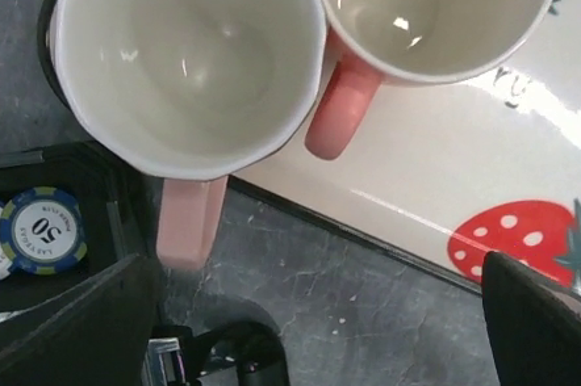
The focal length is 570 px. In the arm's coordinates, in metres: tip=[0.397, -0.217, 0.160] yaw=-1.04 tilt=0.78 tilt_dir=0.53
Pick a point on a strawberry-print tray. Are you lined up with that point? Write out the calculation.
Strawberry-print tray: at (575, 160)
Spot straight below the gripper: (318, 202)
Offset right in the picture ≈ 0.134 m
Offset up in the picture ≈ 0.021 m
Picture right, in the arm's axes = (cos(yaw), sin(yaw)) = (cos(-1.04), sin(-1.04)) = (0.506, -0.862)
Picture up, in the arm's axes = (-sin(yaw), cos(yaw)) = (0.862, 0.506)
Move = offset right × picture right + offset up × picture up = 0.134 × (0.506, -0.862) + 0.021 × (0.862, 0.506) = (0.086, -0.105) m
Goal = tip + move = (0.397, -0.217) + (0.086, -0.105) = (0.483, -0.322) m
Length of the move = √(0.086² + (-0.105)²) = 0.136 m
Lined up (within 0.02 m)? 0.136 ≥ 0.02, so no
